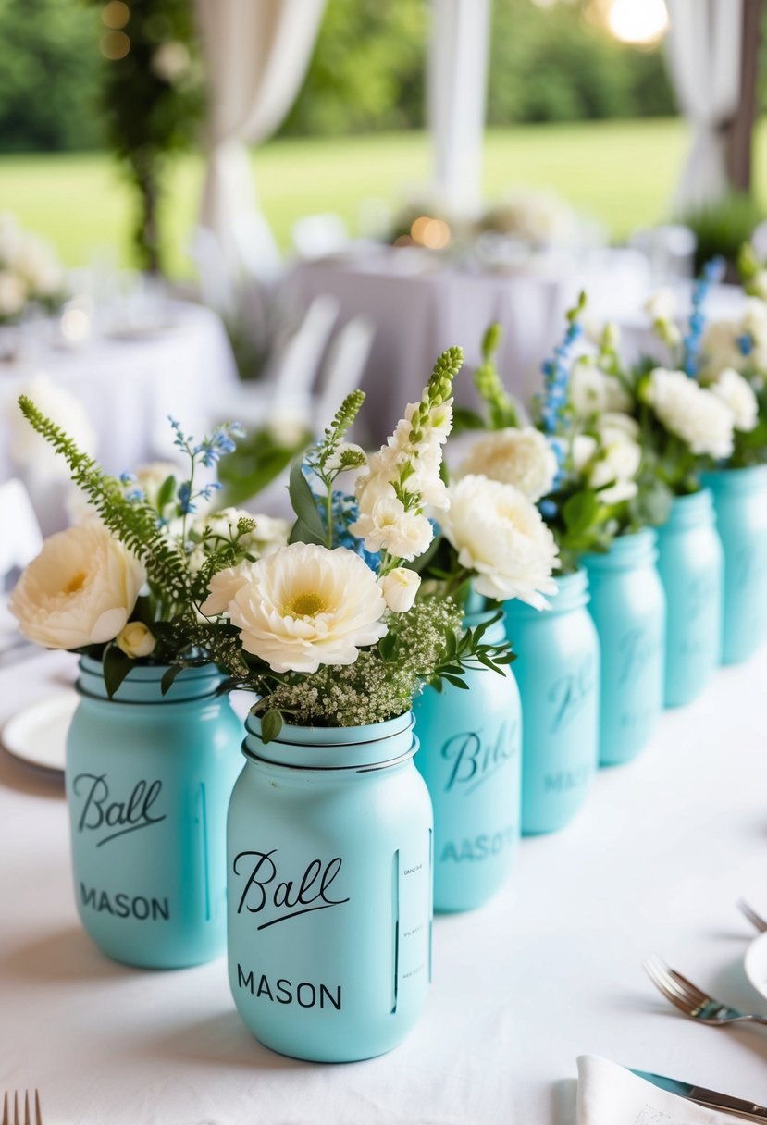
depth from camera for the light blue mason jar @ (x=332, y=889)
about 97.5 cm
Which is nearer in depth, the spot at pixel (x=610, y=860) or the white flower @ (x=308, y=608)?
the white flower @ (x=308, y=608)
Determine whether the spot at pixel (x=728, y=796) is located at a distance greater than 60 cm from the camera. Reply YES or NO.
YES
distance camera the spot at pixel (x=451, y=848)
about 112.5 cm
